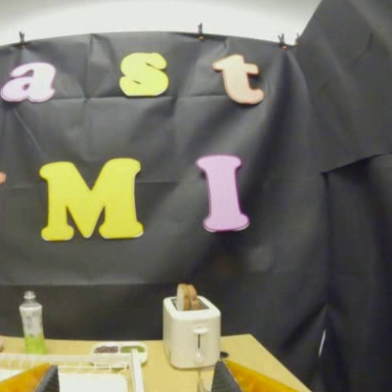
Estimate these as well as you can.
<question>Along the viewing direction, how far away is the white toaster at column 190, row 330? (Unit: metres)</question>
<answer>0.686</answer>
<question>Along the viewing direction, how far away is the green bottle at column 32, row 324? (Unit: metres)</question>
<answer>0.684</answer>
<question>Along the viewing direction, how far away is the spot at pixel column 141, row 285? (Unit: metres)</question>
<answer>1.000</answer>
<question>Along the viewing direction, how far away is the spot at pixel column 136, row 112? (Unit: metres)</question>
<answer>1.106</answer>
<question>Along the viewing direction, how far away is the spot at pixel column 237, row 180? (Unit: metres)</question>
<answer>1.130</answer>
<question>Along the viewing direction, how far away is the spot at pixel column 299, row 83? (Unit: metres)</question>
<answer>1.249</answer>
